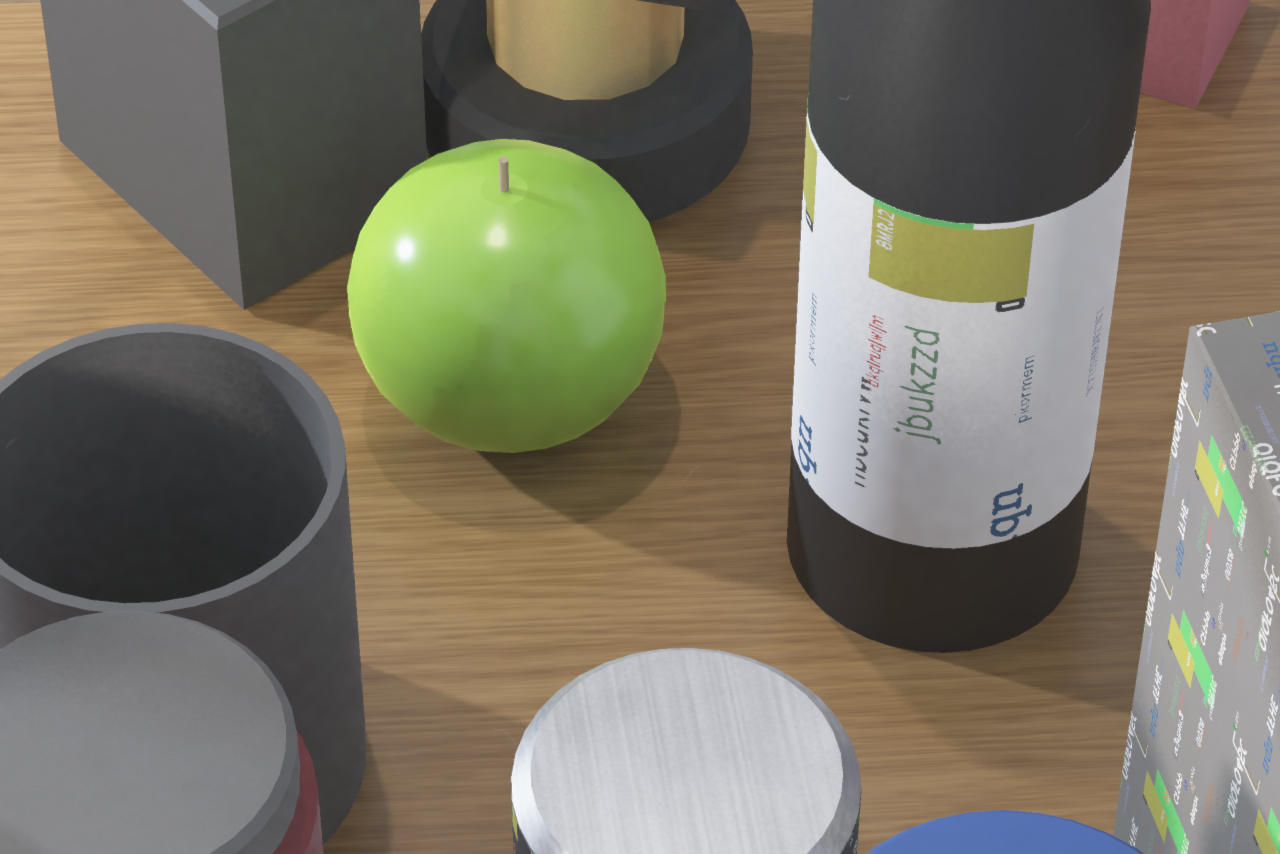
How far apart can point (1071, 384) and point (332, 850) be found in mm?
210

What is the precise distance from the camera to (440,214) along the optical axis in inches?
39.39

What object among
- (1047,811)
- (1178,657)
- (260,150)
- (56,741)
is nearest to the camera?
(56,741)

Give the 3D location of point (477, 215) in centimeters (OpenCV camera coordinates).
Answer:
(-4.1, -5.3, 99.8)

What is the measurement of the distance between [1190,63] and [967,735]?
24.5 cm

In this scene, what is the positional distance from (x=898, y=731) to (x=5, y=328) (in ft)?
0.902

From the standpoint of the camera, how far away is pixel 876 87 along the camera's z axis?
2.860 feet

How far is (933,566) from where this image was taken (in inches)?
38.38

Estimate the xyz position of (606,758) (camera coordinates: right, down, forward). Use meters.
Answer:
(-0.007, 0.070, 0.835)

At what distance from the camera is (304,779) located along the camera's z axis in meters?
0.800

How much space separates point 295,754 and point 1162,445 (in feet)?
1.117

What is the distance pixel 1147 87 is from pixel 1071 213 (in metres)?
0.255

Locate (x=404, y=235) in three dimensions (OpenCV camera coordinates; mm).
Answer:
(-60, -49, 1002)

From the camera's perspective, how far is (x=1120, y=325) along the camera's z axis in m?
1.079

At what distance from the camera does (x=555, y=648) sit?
0.999m

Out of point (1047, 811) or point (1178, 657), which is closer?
point (1178, 657)

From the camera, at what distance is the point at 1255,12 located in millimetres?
1168

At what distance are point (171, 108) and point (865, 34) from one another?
0.827 ft

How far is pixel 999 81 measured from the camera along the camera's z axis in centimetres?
86.1

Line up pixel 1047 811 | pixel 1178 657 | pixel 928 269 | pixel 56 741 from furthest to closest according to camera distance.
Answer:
pixel 1047 811
pixel 928 269
pixel 1178 657
pixel 56 741

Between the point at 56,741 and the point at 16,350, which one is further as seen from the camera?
the point at 16,350

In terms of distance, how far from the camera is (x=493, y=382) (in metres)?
0.997
